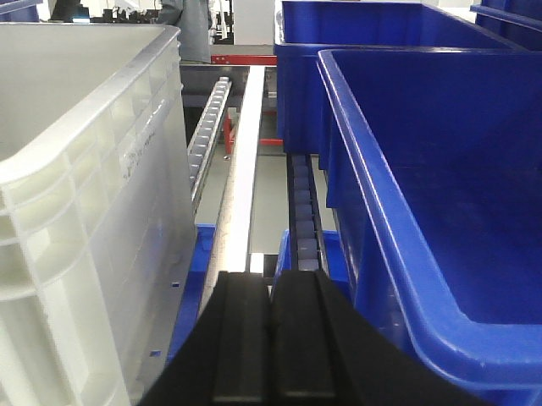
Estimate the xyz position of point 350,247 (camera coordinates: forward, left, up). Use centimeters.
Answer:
(38.9, -7.4, -5.5)

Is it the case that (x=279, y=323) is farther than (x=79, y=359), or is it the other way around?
(x=79, y=359)

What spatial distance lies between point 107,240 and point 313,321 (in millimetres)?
175

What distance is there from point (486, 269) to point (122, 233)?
0.352m

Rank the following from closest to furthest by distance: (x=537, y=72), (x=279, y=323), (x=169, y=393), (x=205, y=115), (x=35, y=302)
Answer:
(x=169, y=393) → (x=279, y=323) → (x=35, y=302) → (x=537, y=72) → (x=205, y=115)

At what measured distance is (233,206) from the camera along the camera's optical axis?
1.568 ft

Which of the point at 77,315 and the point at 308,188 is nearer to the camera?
the point at 77,315

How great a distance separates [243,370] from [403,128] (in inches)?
21.77

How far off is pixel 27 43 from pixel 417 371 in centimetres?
42.2

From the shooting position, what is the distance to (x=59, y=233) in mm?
192

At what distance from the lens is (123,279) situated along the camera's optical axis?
268 millimetres

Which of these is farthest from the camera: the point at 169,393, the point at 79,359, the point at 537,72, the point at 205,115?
the point at 205,115

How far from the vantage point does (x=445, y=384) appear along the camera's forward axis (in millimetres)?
68

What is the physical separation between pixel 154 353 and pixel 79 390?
10.7 centimetres

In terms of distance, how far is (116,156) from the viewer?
237mm

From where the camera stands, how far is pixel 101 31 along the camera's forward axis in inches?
14.64

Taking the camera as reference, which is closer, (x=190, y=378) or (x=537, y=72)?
(x=190, y=378)

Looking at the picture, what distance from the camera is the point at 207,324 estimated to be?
91 mm

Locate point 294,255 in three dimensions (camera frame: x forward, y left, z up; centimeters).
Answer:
(48.4, -2.7, -7.8)

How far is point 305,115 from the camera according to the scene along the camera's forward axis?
63.6 centimetres

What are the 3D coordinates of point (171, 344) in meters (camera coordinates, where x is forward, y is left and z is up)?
(0.338, 0.081, -0.127)

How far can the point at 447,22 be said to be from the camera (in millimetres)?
831

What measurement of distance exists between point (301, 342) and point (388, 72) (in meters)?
0.510
